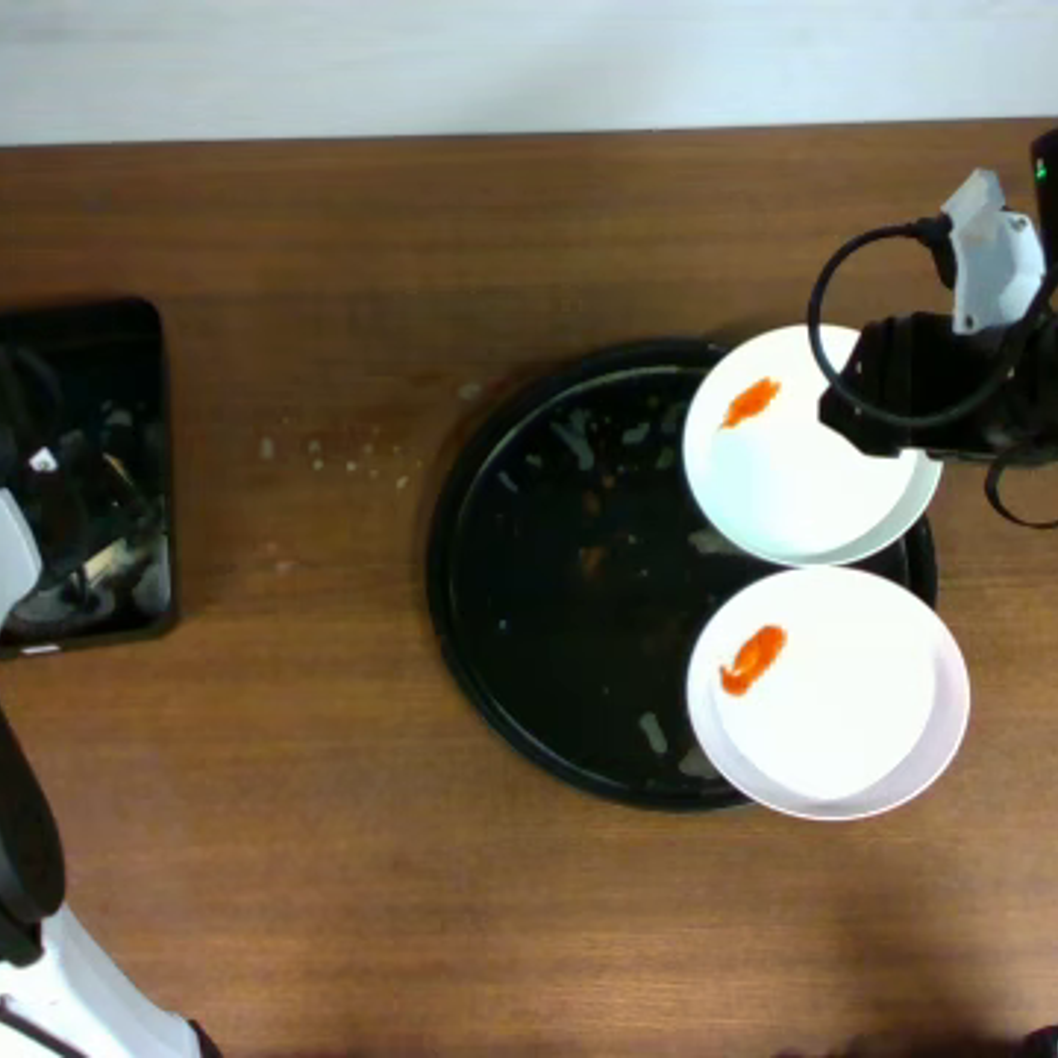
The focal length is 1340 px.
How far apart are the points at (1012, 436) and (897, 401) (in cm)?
5.6
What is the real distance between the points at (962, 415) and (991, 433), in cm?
1.6
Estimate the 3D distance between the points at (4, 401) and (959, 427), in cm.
52.5
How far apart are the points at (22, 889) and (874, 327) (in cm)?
44.7
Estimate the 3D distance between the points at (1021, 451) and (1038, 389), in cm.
6.0
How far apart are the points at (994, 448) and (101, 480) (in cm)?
55.9
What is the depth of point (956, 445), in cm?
63.7
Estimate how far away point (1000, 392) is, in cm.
60.9
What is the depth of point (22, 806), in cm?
51.4
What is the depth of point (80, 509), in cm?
82.5
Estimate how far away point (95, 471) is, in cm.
87.2
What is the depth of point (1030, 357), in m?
0.591
